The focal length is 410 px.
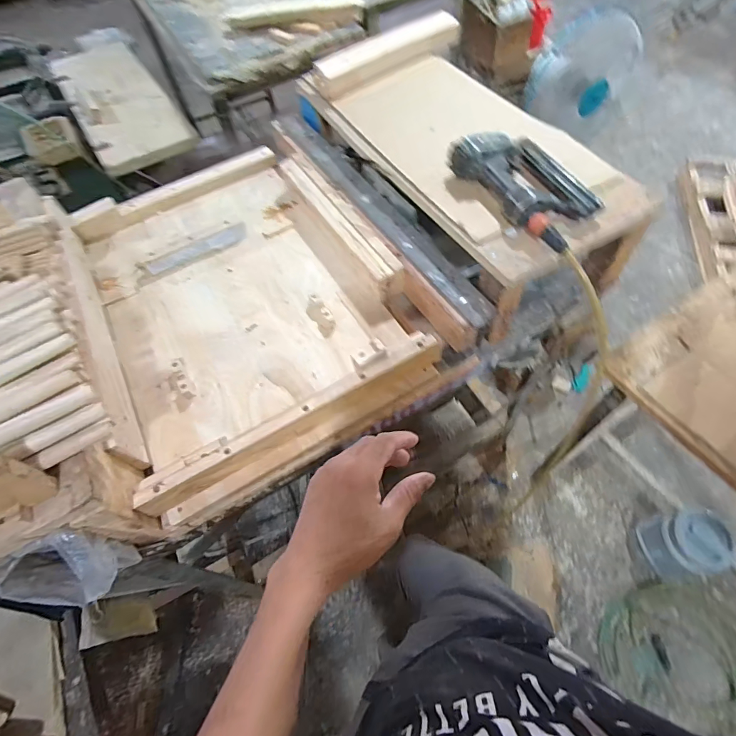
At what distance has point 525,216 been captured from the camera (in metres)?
0.655

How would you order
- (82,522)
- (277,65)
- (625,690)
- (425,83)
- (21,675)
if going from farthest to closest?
(277,65), (625,690), (425,83), (21,675), (82,522)

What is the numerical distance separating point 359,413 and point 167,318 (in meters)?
0.464

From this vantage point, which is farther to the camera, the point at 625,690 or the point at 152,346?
the point at 625,690

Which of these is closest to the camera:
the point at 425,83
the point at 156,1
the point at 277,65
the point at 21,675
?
the point at 21,675

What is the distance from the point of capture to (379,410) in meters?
0.708

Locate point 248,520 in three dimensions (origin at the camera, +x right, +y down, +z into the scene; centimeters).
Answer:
(-40.9, 52.4, 140.2)

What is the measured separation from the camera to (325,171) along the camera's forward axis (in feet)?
3.022

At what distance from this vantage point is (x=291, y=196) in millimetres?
988

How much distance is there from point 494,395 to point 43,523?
56.31 inches

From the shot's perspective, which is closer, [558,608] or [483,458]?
[558,608]

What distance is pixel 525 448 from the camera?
5.011 ft

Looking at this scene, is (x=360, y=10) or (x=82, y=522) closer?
(x=82, y=522)

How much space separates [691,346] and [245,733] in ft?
3.077

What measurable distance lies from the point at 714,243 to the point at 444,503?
172.1cm

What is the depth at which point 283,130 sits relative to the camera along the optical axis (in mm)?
1023

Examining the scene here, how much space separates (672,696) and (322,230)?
1.560 m

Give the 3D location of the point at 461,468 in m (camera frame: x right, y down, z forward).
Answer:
(0.346, 0.370, 1.512)

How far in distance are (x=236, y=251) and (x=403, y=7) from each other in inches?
54.48

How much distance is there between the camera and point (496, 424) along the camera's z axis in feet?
4.425

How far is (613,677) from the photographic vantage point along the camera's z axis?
1.171m

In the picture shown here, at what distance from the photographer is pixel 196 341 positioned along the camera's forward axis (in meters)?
0.795

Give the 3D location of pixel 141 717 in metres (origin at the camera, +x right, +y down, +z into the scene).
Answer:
(-0.634, 0.980, 1.147)
